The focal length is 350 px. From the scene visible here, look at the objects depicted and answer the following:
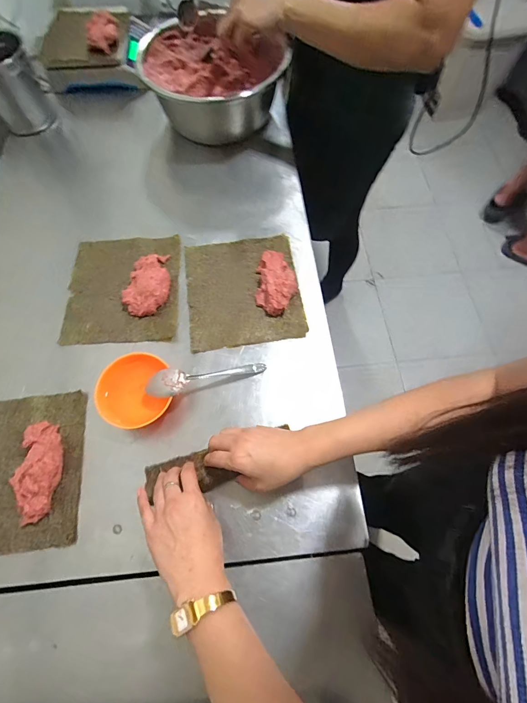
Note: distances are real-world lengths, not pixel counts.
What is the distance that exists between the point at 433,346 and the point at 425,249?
0.484 meters

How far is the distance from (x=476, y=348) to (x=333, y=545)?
4.270 ft

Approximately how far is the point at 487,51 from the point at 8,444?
226.3 centimetres

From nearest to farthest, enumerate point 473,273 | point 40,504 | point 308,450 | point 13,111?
1. point 308,450
2. point 40,504
3. point 13,111
4. point 473,273

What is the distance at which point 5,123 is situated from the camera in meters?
0.706

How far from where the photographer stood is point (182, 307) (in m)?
0.567

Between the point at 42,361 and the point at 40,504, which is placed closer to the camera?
the point at 40,504

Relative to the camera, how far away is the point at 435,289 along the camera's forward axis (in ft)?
5.219

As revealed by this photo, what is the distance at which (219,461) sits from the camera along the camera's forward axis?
419 mm

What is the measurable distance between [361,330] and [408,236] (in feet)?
1.733

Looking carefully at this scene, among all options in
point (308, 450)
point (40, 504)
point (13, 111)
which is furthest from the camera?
point (13, 111)

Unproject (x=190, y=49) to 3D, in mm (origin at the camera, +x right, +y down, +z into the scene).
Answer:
(-144, -589, 663)

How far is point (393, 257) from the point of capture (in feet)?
5.143

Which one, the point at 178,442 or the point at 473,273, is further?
the point at 473,273

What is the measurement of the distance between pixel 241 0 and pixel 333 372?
1.901ft

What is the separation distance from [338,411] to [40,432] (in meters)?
0.411

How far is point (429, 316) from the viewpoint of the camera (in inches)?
60.77

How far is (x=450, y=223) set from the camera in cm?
163.6

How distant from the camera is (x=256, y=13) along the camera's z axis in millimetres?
532

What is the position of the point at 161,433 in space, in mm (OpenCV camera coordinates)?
(-145, 117, 491)

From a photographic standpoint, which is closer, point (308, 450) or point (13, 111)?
point (308, 450)

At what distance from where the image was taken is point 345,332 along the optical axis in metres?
1.433

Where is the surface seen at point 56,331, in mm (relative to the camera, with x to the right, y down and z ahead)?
(-335, -32, 552)
